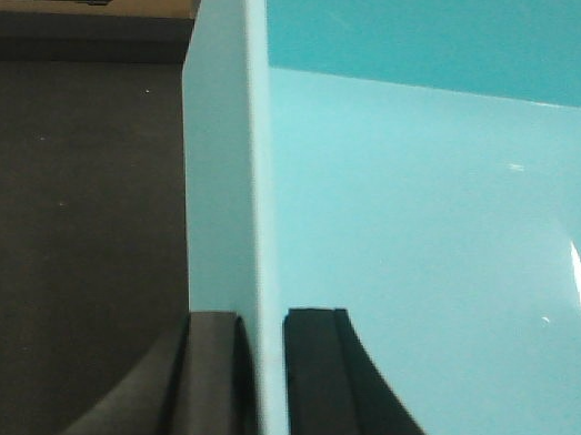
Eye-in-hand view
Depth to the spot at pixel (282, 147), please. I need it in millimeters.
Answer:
Depth: 236 millimeters.
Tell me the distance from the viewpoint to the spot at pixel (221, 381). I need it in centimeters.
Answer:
Roughly 9.1 centimeters.
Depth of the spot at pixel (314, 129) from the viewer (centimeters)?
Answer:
23.7 centimeters from the camera.
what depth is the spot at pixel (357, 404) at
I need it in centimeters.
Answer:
Roughly 8.2 centimeters from the viewpoint.
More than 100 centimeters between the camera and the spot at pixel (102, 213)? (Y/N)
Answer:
N.
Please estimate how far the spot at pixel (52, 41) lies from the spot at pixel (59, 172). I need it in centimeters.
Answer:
Somewhere around 22.7 centimeters.
